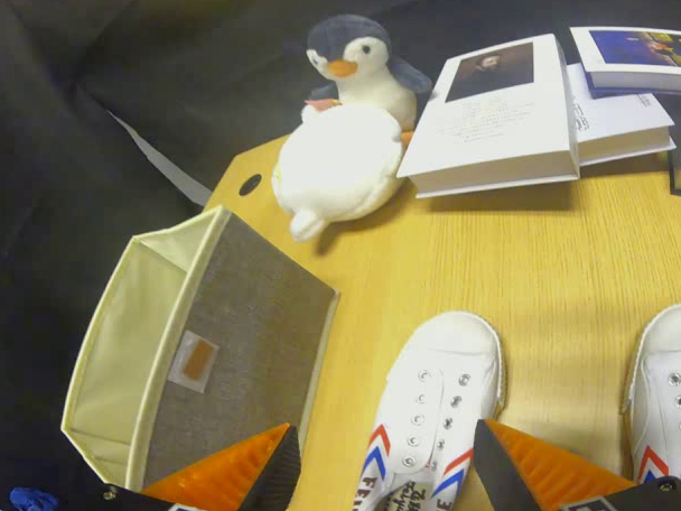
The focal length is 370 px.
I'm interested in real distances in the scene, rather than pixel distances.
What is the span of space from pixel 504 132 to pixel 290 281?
24.6 centimetres

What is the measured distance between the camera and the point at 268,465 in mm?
102

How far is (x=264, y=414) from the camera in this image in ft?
0.90

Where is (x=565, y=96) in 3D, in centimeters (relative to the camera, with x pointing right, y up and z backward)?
(19.6, 17.3, -26.0)

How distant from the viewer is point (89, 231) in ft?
2.88

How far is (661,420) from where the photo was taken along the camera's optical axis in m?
0.12

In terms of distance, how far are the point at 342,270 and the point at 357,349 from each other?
0.11 metres

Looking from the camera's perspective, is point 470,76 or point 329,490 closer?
point 329,490

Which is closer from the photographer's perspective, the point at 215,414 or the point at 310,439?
the point at 215,414

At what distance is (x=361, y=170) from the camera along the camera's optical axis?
36.8 centimetres

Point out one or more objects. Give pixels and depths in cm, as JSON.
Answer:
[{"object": "storage box", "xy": [193, 355], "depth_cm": 23.1}, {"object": "toy penguin", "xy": [355, 67], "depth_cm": 37.2}, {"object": "white soft toy", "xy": [338, 167], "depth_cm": 37.5}]

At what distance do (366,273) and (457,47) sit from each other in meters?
0.46

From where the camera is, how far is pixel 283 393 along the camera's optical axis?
297 mm

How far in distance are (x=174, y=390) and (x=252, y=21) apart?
70.0cm

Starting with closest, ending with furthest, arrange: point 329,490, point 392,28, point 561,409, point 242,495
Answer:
point 242,495
point 561,409
point 329,490
point 392,28

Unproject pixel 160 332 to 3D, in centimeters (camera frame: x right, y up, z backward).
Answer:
(-21.7, -9.9, -39.4)

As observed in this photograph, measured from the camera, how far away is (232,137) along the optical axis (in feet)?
2.82

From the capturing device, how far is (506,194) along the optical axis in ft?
1.14
